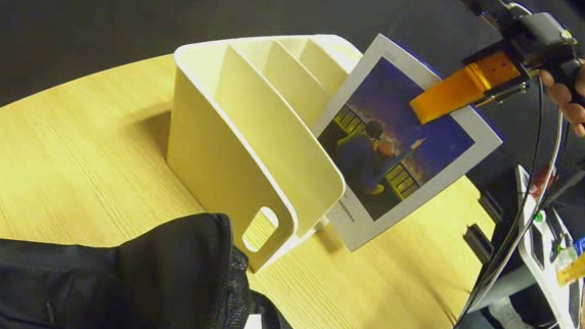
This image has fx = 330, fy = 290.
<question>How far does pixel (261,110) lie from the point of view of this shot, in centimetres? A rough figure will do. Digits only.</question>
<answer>39</answer>
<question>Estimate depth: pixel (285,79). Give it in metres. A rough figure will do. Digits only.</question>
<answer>0.45</answer>
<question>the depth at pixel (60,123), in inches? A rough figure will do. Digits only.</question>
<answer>16</answer>
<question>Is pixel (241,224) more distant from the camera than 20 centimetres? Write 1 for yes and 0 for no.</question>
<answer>1</answer>
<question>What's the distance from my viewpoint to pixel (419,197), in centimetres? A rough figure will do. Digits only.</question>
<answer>32</answer>
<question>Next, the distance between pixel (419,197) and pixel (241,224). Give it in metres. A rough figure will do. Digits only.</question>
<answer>0.19</answer>
